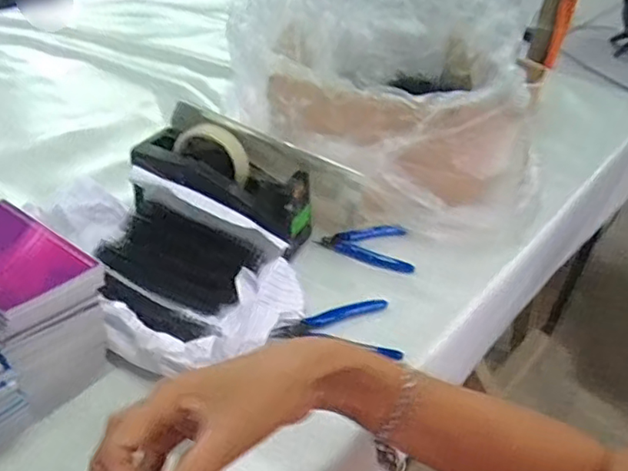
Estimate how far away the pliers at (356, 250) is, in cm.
72.5
